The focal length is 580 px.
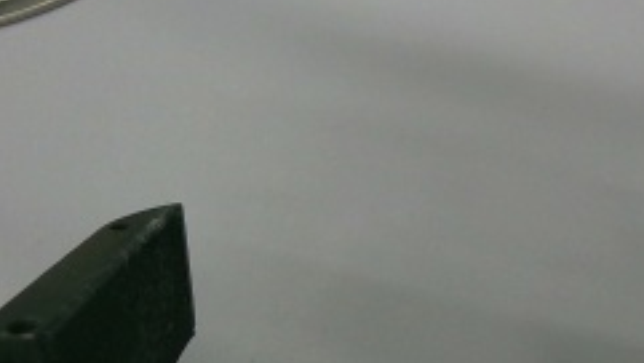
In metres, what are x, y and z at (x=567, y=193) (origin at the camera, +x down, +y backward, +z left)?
(0.003, -0.133, -0.059)

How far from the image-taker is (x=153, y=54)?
0.17m

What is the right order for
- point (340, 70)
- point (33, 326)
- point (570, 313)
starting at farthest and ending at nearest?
point (340, 70), point (570, 313), point (33, 326)

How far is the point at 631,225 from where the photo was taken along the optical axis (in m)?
0.13

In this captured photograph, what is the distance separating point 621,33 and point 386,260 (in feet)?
0.32

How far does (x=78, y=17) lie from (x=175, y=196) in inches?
2.85

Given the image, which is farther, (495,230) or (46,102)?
(46,102)

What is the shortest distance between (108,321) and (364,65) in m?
0.11

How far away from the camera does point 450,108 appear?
0.15 m

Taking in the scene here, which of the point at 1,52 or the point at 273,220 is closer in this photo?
the point at 273,220

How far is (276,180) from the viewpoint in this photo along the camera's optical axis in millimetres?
144

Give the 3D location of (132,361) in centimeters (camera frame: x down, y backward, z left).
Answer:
(2.2, -7.3, 2.3)

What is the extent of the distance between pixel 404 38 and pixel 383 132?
0.108 feet

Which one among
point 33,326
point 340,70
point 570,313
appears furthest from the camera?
point 340,70

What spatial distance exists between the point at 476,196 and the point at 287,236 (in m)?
0.05

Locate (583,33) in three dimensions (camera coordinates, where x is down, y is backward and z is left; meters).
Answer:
(-0.042, -0.158, -0.075)

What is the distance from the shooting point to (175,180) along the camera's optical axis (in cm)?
14.7

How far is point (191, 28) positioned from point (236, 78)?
0.03m

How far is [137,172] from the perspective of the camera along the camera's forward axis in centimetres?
14.9

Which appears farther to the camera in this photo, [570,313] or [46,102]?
[46,102]

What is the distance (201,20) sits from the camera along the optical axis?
175mm

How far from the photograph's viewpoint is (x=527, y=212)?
0.432 ft

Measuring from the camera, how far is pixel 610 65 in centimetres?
15.2
